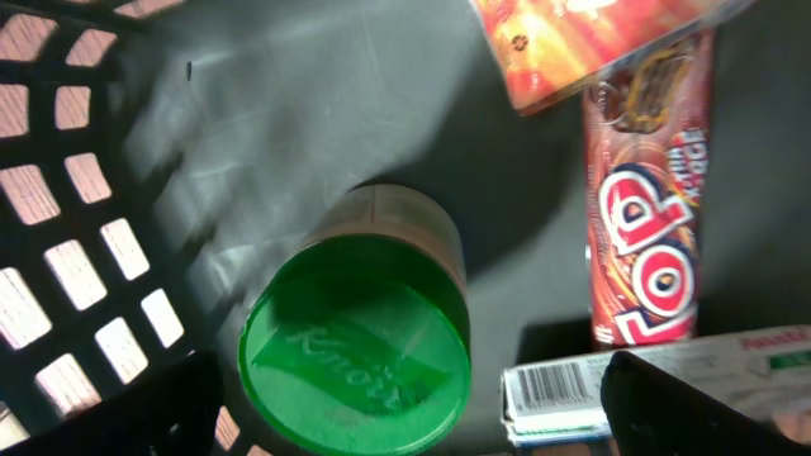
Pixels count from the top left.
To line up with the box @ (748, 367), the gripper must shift right.
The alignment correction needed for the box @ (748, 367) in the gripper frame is 0.134 metres to the right and 0.048 metres down.
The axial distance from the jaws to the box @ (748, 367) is 0.049 metres.
